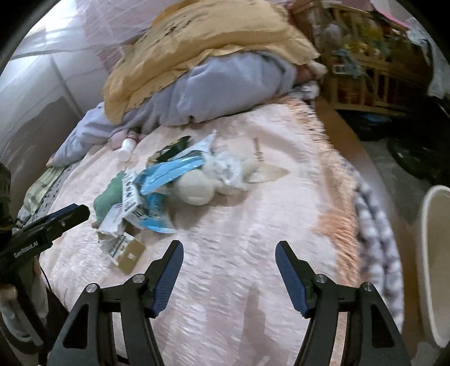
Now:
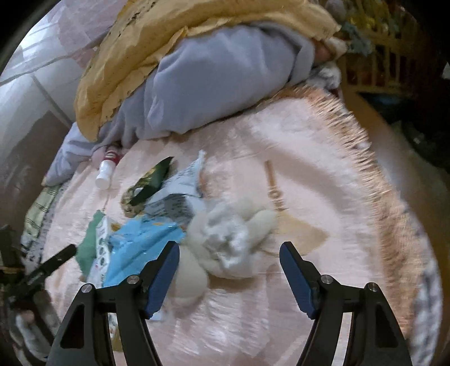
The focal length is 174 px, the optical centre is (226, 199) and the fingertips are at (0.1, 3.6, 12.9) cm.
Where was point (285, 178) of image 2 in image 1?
[266, 146]
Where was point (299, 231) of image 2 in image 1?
[271, 169]
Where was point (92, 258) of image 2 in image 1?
[111, 204]
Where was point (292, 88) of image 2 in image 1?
[278, 98]
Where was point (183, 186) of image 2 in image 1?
[201, 147]
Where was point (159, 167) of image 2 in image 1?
[181, 140]
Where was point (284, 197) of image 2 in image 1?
[263, 154]
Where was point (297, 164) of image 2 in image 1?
[273, 138]
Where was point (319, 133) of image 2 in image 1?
[290, 122]
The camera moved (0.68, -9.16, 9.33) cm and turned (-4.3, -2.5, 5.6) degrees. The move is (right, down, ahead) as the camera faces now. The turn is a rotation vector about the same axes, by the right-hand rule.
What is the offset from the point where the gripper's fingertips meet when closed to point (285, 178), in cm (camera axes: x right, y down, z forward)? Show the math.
Same point in image 1: (266, 146)
Lens distortion: too large to triangulate
Depth by eye ≈ 16.6 cm
Right of the camera ≈ 5.9 cm
Down from the camera ≈ -2.1 cm
Offset = (right, down, depth) − fingertips = (5.9, -2.1, 16.6) − (0.1, 3.6, 12.9) = (5.8, -5.7, 3.7) cm
Would closing now pinch that exact spot? no
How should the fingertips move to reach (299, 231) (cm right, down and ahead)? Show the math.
Same point in image 1: (271, 169)
Lens distortion: small
Corrected for the turn = (271, 169) rotated by (4.3, 2.5, -5.6) degrees = (276, 150)
Disparity in y = 150 − 231 = -81 px
Pixels from centre = 150 − 199 = -49 px
Depth = (focal length × move down − pixels from centre × move ahead) / disparity = (174 × (-9.16) − (-49) × 9.33) / (-81) = (-1593.84 − (-457.17)) / (-81) = -1136.67 / (-81) = 14.0 cm
Right of the camera ≈ 6.3 cm
Down from the camera ≈ 2.8 cm
Offset = (right, down, depth) − fingertips = (6.3, 2.8, 14.0) − (0.1, 3.6, 12.9) = (6.2, -0.8, 1.1) cm
Would closing now pinch that exact spot? no
